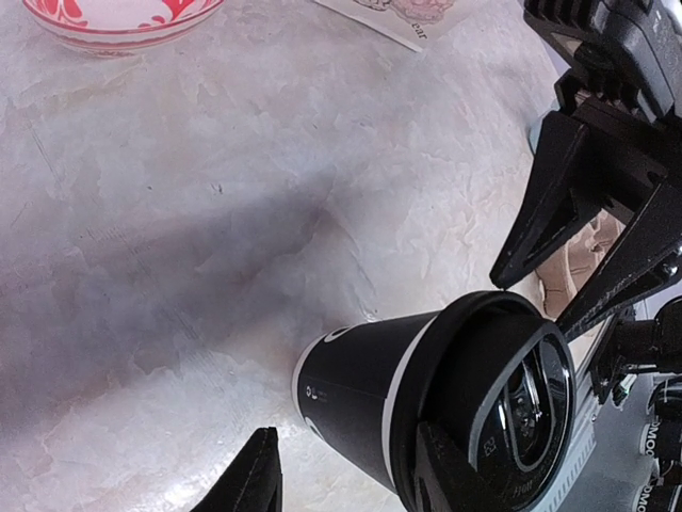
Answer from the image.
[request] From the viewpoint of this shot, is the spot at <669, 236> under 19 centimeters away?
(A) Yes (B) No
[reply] A
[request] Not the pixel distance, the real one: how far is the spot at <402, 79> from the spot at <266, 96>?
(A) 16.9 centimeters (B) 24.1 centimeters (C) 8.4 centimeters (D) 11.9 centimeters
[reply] D
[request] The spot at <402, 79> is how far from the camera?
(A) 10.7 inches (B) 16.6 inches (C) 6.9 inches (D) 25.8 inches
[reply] A
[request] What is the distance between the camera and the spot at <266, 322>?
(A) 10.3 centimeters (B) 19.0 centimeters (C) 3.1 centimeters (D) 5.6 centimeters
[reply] B
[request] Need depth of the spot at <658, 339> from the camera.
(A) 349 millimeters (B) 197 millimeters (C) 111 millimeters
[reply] A
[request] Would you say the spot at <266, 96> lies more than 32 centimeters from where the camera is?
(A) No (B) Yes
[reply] A
